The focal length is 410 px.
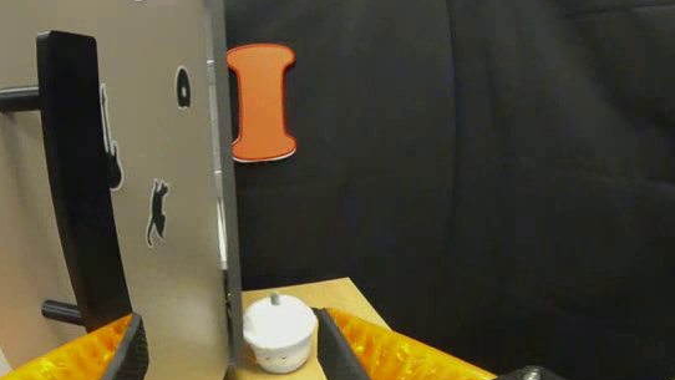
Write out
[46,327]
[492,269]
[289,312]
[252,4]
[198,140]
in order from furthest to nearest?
[492,269]
[252,4]
[289,312]
[198,140]
[46,327]

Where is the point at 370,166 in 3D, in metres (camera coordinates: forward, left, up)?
(1.081, -0.091, 0.070)

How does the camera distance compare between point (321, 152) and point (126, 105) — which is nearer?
point (126, 105)

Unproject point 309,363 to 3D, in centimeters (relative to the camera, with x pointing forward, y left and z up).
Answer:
(69.7, 3.0, -37.2)

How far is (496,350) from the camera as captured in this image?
1006 millimetres

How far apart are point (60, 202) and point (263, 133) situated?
0.86 meters

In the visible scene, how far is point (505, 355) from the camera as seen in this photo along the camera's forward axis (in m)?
0.97

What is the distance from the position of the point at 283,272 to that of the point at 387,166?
0.44 m

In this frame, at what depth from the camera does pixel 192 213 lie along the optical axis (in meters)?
0.36

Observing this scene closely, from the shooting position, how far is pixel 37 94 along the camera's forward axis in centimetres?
11.3

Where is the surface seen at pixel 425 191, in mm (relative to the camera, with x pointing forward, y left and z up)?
(1144, -257, -10)

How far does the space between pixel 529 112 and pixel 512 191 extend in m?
0.22

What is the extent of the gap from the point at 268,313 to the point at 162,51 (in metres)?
0.54

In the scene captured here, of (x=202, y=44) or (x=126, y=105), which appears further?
(x=202, y=44)

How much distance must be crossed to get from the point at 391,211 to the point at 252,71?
57.6 centimetres

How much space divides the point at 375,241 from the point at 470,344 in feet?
1.60

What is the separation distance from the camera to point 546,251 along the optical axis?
0.88 meters

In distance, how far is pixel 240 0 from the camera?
0.87 meters

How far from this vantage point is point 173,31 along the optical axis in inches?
11.58

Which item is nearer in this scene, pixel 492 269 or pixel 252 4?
pixel 252 4

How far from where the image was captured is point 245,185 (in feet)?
3.27

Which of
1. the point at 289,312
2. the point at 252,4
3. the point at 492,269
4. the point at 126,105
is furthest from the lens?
the point at 492,269

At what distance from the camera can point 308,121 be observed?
39.39 inches
